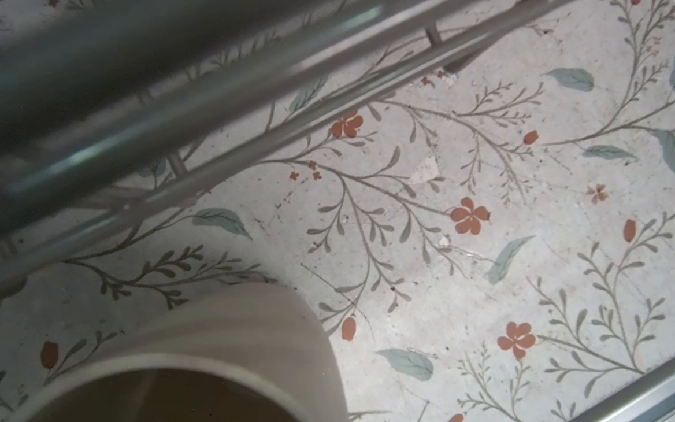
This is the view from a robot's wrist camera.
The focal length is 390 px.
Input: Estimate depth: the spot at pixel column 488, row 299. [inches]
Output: The spot at pixel column 488, row 299 has a depth from the camera of 7.5 in.
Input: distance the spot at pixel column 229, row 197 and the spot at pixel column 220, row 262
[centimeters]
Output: The 3D distance between the spot at pixel column 229, row 197 and the spot at pixel column 220, row 262 comes to 2.8 cm.
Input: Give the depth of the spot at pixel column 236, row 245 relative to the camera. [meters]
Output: The estimated depth of the spot at pixel column 236, row 245 from the camera is 0.180 m.
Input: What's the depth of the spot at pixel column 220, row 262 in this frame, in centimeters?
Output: Looking through the camera, the spot at pixel column 220, row 262 is about 17.9 cm away.
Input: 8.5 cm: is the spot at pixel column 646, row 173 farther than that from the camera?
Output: yes
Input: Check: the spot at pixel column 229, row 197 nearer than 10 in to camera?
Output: yes
